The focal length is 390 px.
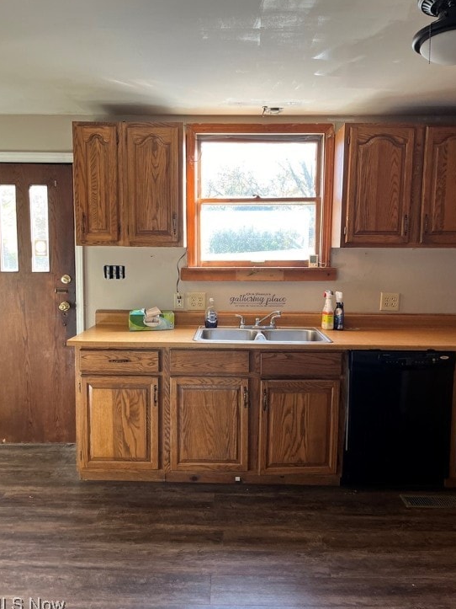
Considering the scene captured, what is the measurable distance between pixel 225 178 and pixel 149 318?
1.13m

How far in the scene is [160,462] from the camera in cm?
237

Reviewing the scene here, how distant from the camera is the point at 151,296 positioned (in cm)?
281

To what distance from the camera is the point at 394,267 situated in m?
2.77

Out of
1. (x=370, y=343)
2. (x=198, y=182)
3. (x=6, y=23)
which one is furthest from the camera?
(x=198, y=182)

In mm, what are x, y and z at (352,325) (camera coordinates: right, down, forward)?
(879, 147, 2775)

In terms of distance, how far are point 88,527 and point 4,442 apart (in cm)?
129

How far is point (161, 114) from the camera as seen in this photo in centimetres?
266

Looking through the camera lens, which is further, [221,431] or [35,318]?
[35,318]

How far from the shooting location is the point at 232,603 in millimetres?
1593

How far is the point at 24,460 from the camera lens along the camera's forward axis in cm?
267

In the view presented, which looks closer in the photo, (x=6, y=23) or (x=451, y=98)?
(x=6, y=23)

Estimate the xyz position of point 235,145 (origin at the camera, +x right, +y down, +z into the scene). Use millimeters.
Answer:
(50, -1123, 2759)

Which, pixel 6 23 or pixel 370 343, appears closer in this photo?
pixel 6 23

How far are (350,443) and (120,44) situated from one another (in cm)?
238

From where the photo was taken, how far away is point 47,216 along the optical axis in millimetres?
2743

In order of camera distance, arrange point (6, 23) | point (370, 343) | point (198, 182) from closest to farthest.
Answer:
point (6, 23)
point (370, 343)
point (198, 182)

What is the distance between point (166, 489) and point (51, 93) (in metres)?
2.45

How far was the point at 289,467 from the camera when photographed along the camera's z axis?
236cm

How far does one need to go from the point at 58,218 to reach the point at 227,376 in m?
1.64

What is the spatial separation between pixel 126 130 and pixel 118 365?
56.6 inches

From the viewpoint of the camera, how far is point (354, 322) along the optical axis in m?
2.77

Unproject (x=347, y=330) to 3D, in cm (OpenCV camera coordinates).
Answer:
(80, 18, 267)
